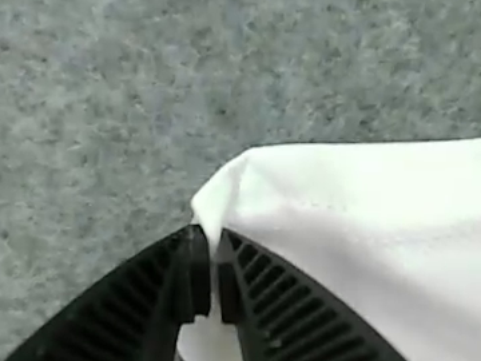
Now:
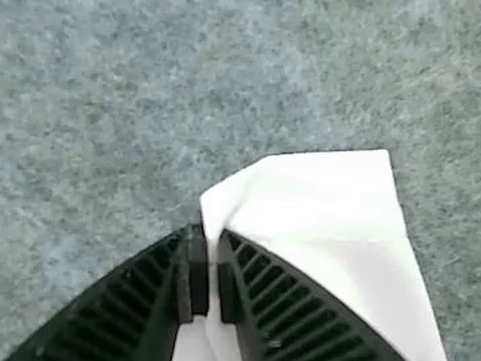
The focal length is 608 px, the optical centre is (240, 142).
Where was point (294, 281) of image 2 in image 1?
on the gripper
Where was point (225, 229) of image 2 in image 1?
moved
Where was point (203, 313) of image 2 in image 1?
moved
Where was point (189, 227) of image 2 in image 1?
moved
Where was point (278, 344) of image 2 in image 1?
on the gripper
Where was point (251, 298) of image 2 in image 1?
on the gripper
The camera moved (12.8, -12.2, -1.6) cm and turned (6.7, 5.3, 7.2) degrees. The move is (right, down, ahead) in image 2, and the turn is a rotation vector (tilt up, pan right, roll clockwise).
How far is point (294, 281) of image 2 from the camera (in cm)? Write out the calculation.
Same point in image 1: it moves with the camera, so can't triangulate
Depth by eye ≈ 10.6 cm
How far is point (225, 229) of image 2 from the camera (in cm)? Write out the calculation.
Same point in image 1: it moved, so can't triangulate
Depth by eye ≈ 12.3 cm
